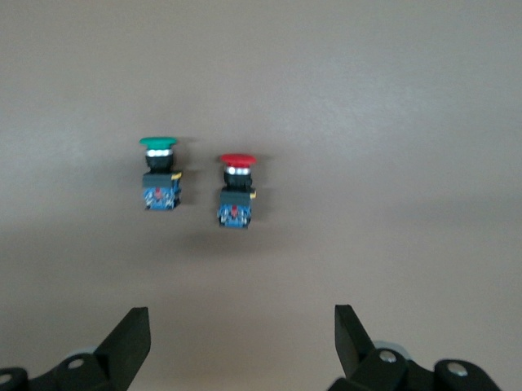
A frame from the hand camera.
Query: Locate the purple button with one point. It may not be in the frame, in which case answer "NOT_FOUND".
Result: NOT_FOUND
